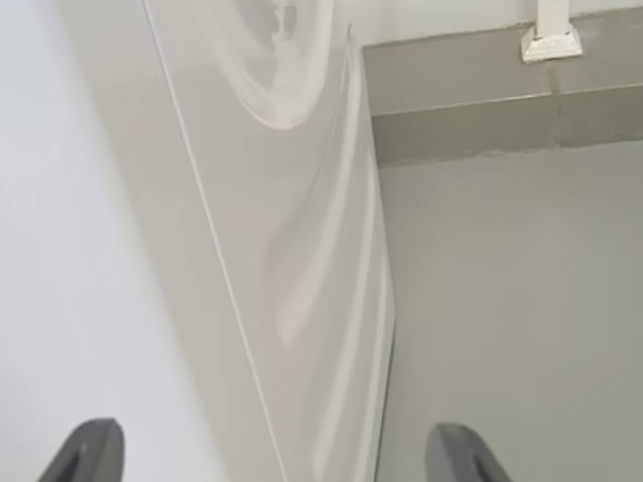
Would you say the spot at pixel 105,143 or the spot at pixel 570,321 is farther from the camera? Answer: the spot at pixel 570,321
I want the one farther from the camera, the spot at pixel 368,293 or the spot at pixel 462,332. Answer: the spot at pixel 462,332
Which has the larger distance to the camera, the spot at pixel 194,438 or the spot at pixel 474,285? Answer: the spot at pixel 474,285
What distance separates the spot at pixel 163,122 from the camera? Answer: about 22.4 centimeters
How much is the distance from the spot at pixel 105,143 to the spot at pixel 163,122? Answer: about 3.4 centimeters
